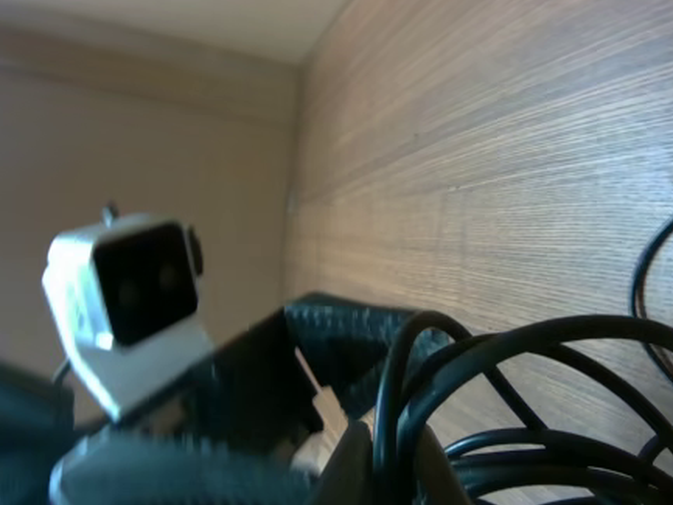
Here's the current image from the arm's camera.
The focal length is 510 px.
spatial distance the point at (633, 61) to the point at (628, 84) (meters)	0.01
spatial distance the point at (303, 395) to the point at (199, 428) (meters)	0.06
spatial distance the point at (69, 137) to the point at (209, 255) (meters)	0.29
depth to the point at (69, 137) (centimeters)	89
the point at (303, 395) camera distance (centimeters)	24
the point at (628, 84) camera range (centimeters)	24
